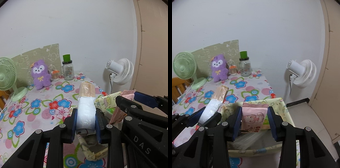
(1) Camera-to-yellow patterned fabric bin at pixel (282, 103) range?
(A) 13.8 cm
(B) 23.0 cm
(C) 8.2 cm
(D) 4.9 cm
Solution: B
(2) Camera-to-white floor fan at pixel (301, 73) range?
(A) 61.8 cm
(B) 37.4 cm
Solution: A
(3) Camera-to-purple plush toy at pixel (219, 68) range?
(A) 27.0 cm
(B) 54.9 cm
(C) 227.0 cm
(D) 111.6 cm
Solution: B
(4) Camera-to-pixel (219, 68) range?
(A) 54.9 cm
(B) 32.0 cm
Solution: A
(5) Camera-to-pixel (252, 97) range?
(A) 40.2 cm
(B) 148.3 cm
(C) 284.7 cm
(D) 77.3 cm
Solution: A
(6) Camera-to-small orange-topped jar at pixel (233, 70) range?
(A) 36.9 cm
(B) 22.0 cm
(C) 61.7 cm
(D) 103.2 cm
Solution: C
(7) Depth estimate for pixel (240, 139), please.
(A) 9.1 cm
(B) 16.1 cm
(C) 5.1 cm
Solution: B
